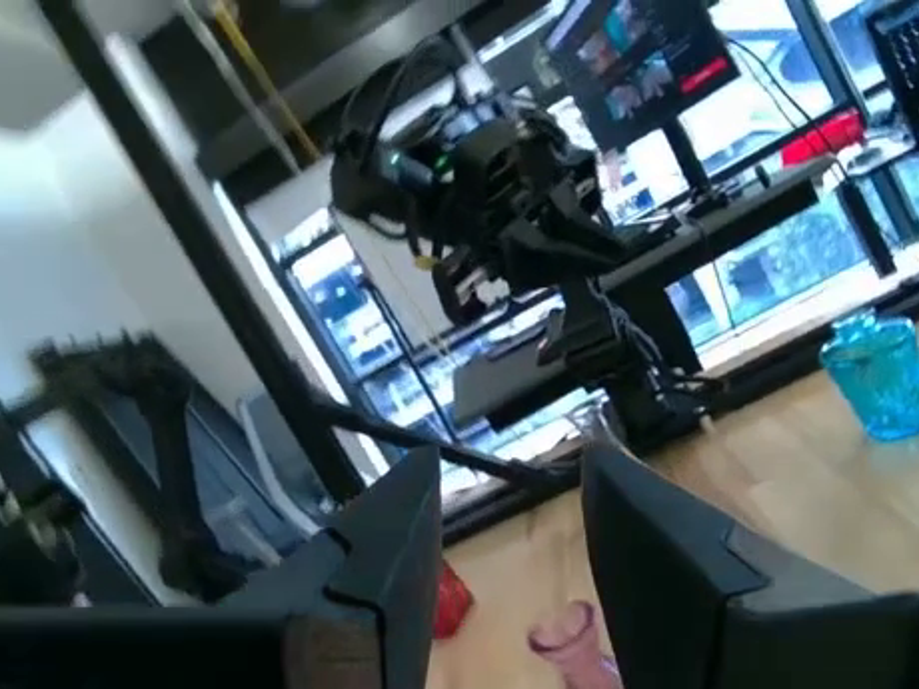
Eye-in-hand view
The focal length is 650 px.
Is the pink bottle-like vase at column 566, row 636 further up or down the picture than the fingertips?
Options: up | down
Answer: down
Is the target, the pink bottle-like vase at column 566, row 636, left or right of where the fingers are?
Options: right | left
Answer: right
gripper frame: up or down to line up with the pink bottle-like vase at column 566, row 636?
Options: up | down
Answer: down
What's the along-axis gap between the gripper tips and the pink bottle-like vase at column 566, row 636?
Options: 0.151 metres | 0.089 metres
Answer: 0.151 metres
